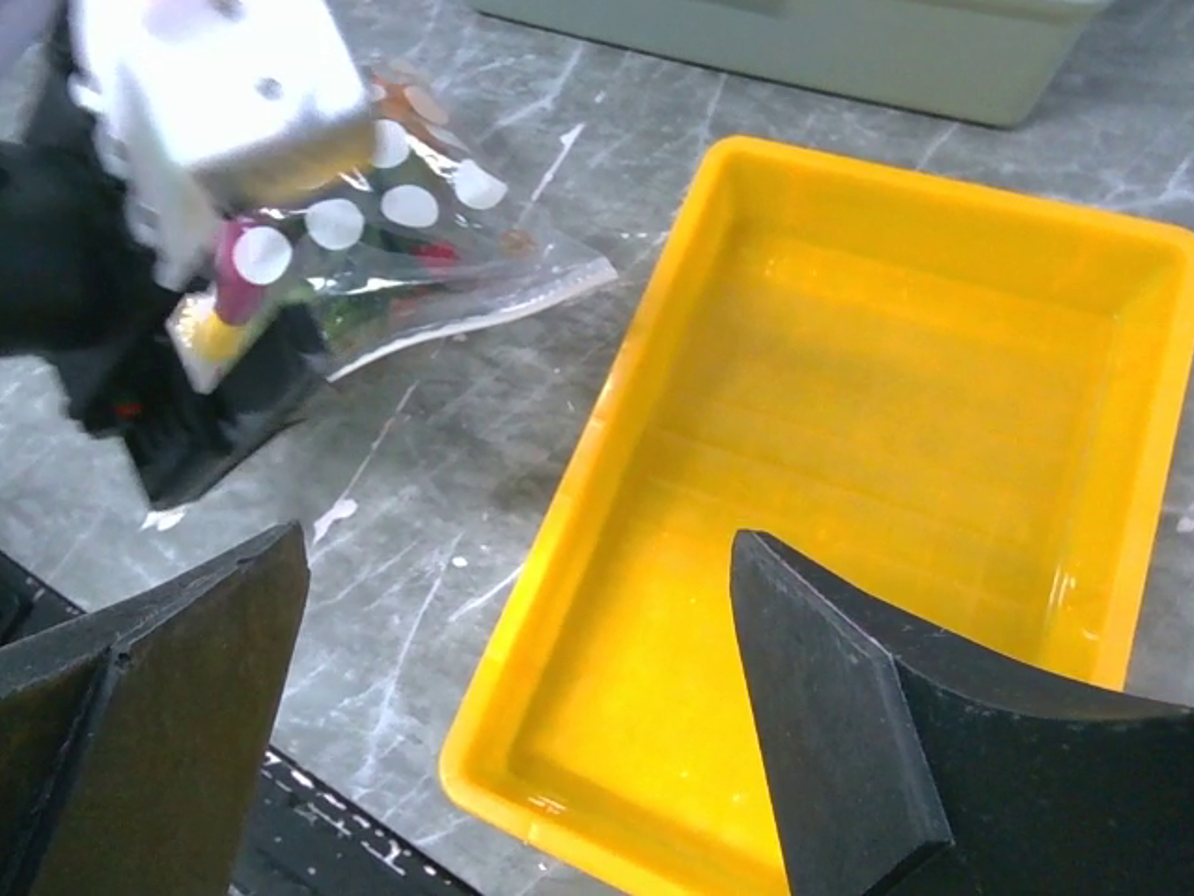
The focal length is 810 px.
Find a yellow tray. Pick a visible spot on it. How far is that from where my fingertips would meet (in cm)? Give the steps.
Where the fingertips would meet: at (518, 546), depth ≈ 14.9 cm
Yellow tray: at (894, 391), depth ≈ 44.0 cm
Ahead = object depth − fingertip depth = 44.0 − 14.9 = 29.1 cm
Right of the fingertips ≈ 19.4 cm
Down from the fingertips ≈ -4.8 cm
Distance = √(ahead² + right² + down²) = √(29.1² + 19.4² + (-4.8)²) = 35.3 cm
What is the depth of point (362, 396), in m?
0.503
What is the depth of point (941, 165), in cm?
48.8
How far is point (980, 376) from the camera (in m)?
0.434
